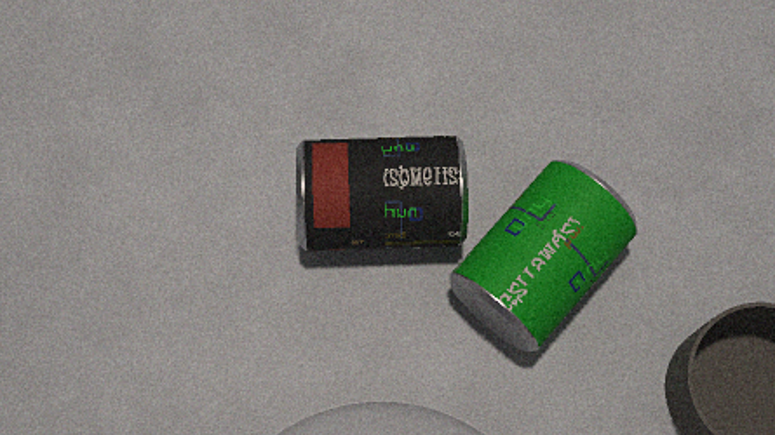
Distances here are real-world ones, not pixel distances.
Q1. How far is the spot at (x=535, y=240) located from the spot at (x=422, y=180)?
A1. ~81mm

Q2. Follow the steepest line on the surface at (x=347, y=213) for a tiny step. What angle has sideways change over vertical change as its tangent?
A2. ~56 deg

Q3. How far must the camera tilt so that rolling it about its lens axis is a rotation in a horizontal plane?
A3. ~14 deg

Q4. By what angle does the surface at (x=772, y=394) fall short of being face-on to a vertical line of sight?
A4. ~0 deg

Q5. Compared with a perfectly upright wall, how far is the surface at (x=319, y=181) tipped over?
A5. ~89 deg

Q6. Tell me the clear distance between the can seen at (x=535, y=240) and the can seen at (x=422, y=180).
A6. ~8mm

